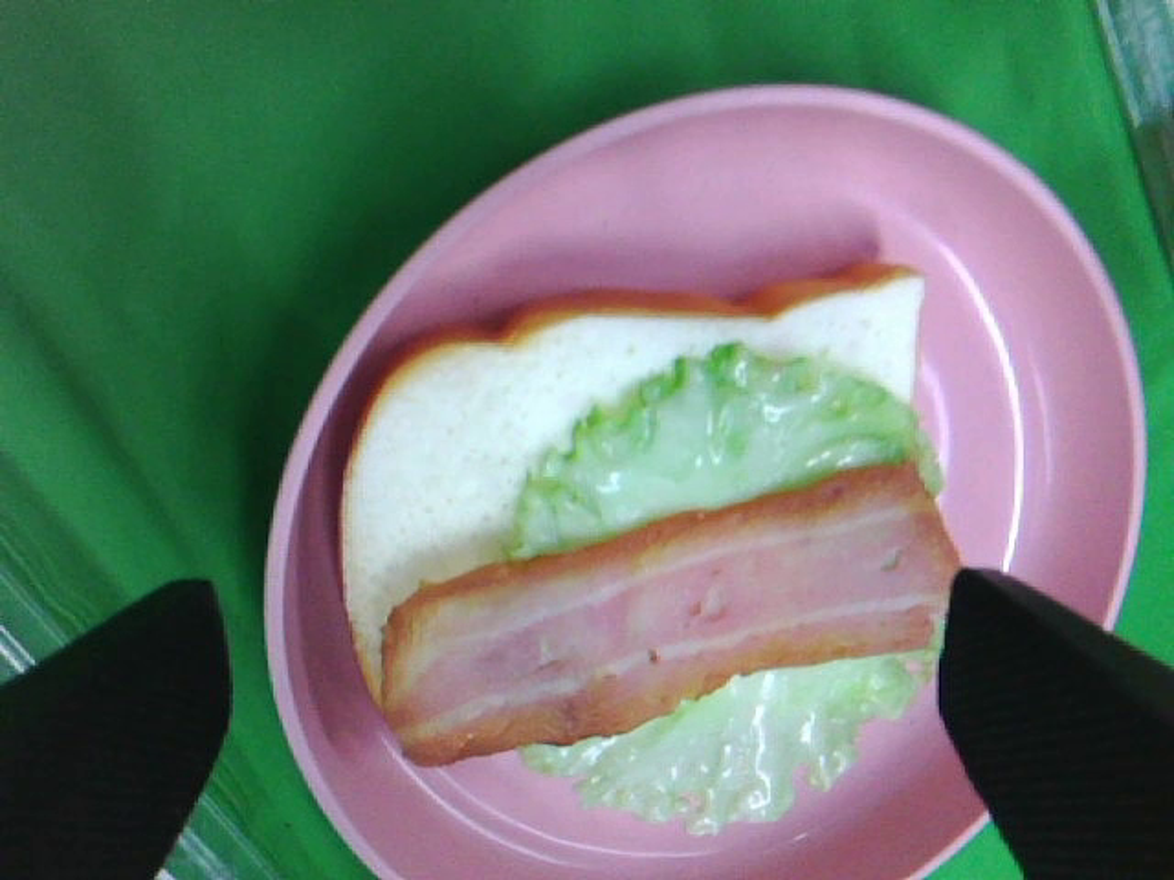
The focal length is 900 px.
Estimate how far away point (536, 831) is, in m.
0.226
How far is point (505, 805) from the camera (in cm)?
22.4
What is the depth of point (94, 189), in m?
0.178
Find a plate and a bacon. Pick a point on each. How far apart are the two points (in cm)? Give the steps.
Plate: pixel (730, 191), depth ~ 19.9 cm
Bacon: pixel (560, 649), depth ~ 19.5 cm
Offset in the image plane ~ 10.6 cm
Depth offset = 19.9 - 19.5 = 0.4 cm
Distance = sqrt(offset in the image plane**2 + depth offset**2) = sqrt(10.6**2 + 0.4**2) = 10.6 cm
